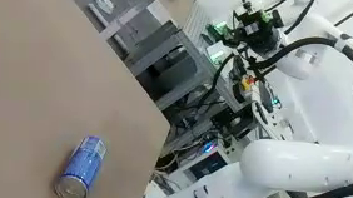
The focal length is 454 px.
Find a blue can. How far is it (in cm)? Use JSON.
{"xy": [80, 169], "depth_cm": 70.0}
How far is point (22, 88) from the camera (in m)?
0.762
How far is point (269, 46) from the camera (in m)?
1.077
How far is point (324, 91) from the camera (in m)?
3.849
